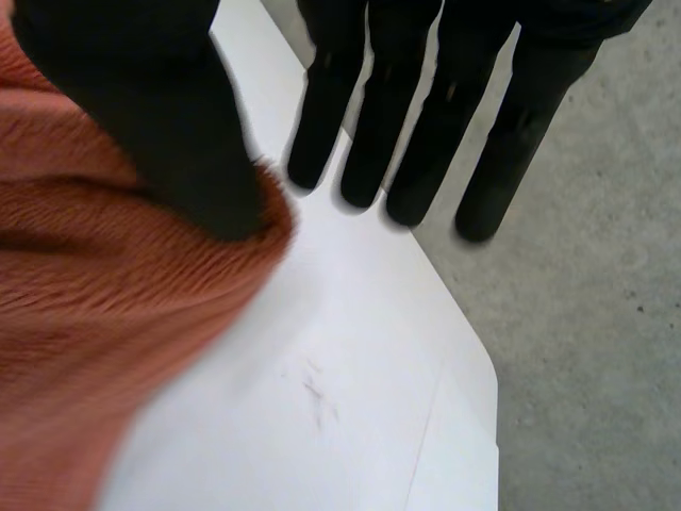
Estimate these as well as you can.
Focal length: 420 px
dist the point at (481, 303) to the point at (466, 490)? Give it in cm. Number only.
30.3

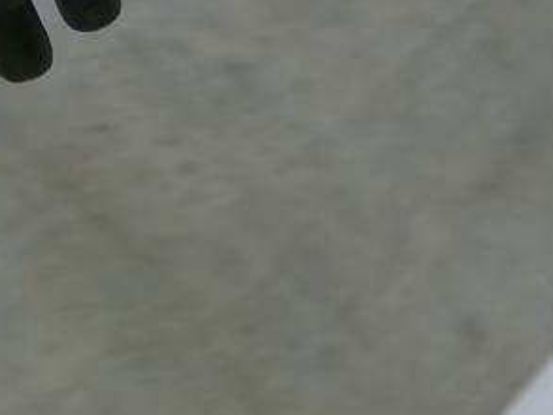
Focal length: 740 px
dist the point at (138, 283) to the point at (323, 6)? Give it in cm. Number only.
32.3

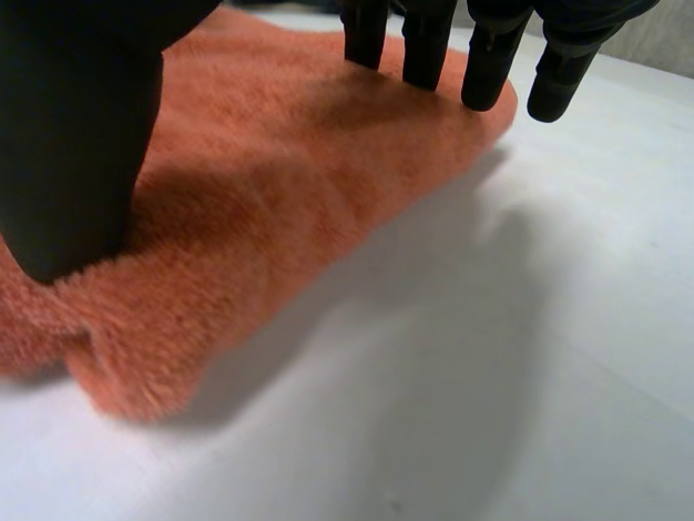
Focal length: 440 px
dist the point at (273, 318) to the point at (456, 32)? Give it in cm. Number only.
51.7

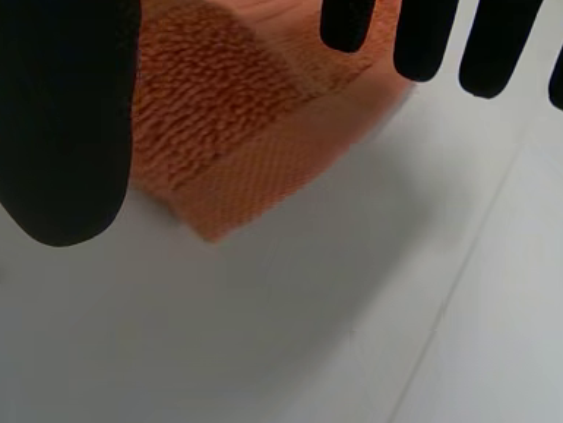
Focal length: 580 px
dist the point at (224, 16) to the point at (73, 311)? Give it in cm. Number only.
11.1

